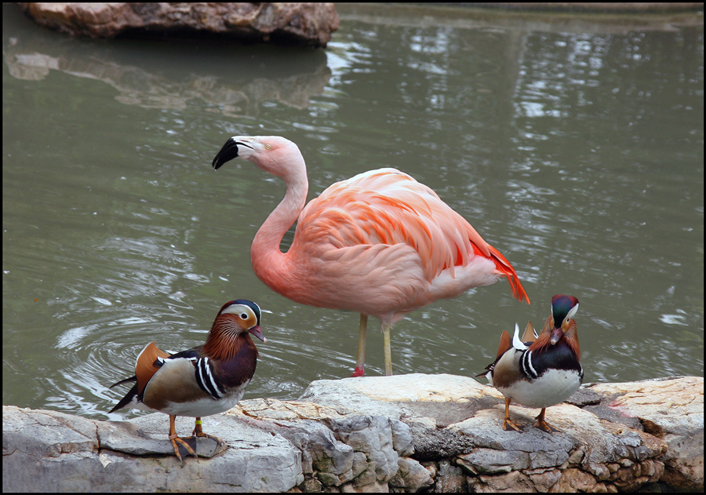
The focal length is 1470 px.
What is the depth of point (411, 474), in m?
6.08
